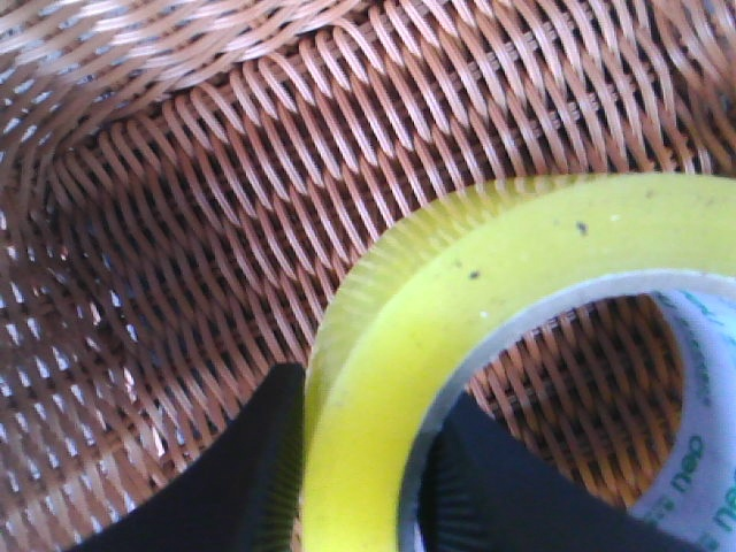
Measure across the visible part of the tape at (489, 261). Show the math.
True size: about 6.8 cm
Opposite edges: (306, 464), (677, 175)
Size in pixels = sqrt((677 - 306)^2 + (464 - 175)^2) = 470 px
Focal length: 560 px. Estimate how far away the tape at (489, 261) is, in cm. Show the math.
Depth = focal length * true size / size in pixels = 560 * 6.8 / 470 = 8.1 cm
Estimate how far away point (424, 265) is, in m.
0.08
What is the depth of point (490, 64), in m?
0.17
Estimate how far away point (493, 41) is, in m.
0.17
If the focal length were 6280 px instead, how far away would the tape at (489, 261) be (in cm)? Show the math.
Depth = focal length * true size / size in pixels = 6280 * 6.8 / 470 = 90.9 cm
